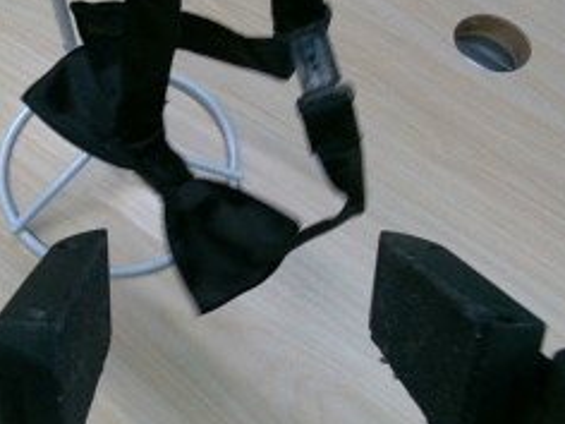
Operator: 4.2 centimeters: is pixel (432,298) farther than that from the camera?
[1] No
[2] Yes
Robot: [2] Yes
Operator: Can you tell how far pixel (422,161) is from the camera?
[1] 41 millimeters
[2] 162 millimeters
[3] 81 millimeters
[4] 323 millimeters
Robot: [4] 323 millimeters
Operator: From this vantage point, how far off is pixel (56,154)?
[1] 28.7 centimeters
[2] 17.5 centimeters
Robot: [1] 28.7 centimeters
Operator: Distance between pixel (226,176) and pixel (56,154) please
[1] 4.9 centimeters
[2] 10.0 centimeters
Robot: [2] 10.0 centimeters
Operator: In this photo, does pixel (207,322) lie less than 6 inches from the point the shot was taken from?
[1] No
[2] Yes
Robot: [1] No
